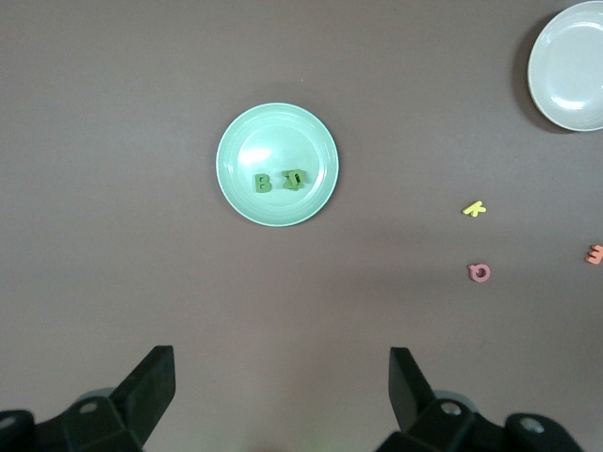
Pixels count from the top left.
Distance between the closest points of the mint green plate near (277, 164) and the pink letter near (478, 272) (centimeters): 28 cm
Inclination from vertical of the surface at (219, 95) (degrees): 90°
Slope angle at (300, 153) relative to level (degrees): 1°
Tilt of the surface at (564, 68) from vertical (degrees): 88°
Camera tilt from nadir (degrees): 7°
